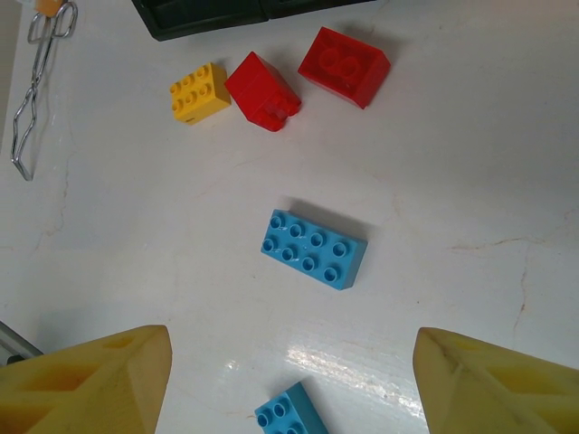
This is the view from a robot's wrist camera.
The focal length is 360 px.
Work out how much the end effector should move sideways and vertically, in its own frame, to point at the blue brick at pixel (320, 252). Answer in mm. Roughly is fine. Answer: 18 mm right, 47 mm down
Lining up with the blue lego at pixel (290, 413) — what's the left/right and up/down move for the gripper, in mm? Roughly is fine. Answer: 0 mm left, 141 mm down
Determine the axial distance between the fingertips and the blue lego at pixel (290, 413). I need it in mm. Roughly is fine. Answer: 76 mm
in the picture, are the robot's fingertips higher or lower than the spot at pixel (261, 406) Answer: higher
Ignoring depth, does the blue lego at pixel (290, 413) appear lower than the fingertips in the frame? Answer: yes
